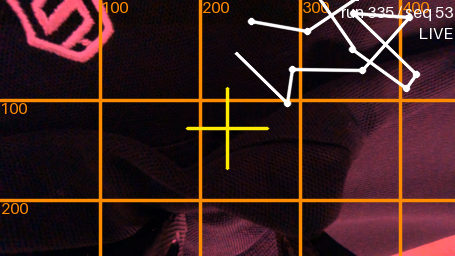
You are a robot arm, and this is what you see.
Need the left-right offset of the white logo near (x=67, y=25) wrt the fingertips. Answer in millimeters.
Around 42 mm left.

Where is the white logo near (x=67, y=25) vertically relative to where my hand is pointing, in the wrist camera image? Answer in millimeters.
Target offset 70 mm up.

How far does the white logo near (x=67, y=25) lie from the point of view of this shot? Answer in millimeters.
It's 61 mm away.

